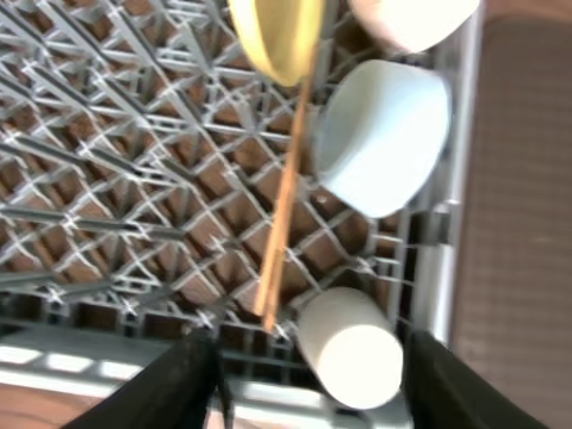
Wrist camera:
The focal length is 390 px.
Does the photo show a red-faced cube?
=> nope
distance camera the chopsticks at (283, 215)
Report lengths in centimetres. Number only. Answer "None" if you can't see it.
=> 33.6
Can you tell how far the cup at (350, 350) is from the camera? Report lengths in centimetres. Number only. Answer "None" if you can't see it.
=> 25.8
